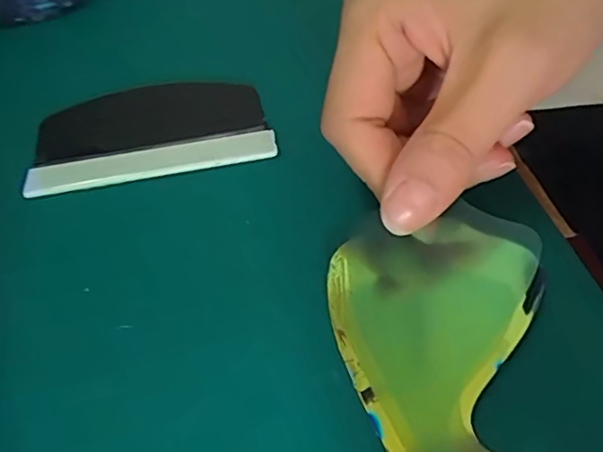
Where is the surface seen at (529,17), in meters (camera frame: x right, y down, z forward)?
(0.063, -0.058, 0.161)

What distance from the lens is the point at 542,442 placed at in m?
0.151

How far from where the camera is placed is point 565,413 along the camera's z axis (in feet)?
0.515

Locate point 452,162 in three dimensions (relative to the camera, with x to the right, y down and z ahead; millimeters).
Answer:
(42, -18, 162)

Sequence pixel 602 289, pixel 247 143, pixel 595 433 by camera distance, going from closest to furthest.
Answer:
pixel 595 433 → pixel 602 289 → pixel 247 143

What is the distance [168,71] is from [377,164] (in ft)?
0.734

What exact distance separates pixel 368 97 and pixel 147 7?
0.191 metres

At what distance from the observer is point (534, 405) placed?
15.7 centimetres

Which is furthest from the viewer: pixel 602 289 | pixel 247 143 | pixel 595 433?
pixel 247 143

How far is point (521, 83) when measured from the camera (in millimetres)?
162

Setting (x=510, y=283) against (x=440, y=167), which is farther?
(x=510, y=283)

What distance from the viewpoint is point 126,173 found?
21.3 centimetres

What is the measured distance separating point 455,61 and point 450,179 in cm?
3.4

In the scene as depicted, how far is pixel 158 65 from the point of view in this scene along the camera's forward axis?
13.84 inches

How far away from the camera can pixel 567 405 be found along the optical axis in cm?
15.8

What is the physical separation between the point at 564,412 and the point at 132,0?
0.905 feet

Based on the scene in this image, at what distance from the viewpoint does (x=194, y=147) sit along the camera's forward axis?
0.726 ft

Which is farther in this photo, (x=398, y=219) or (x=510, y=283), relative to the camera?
(x=510, y=283)

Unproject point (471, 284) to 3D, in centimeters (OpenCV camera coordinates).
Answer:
(5.9, 2.0, 20.0)

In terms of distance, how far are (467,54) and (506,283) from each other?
7.7 centimetres

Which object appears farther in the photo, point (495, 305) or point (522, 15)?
point (495, 305)

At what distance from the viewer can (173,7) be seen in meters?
0.313
